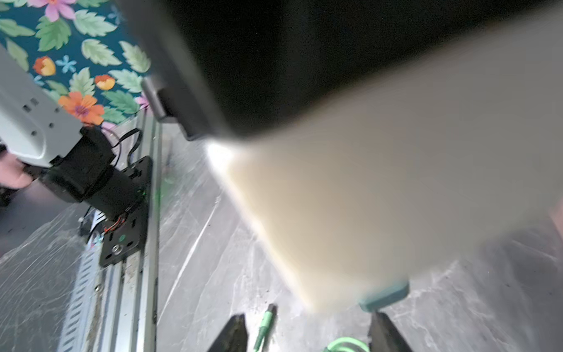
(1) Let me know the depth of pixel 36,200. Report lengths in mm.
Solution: 675 millimeters
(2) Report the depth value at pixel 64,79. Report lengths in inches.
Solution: 27.1 inches
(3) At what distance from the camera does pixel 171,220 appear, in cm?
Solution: 43.4 centimeters
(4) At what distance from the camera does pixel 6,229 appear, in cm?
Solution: 65.5 centimeters
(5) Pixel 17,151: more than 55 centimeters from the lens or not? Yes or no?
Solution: no
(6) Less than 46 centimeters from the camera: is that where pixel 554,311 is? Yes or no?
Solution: yes
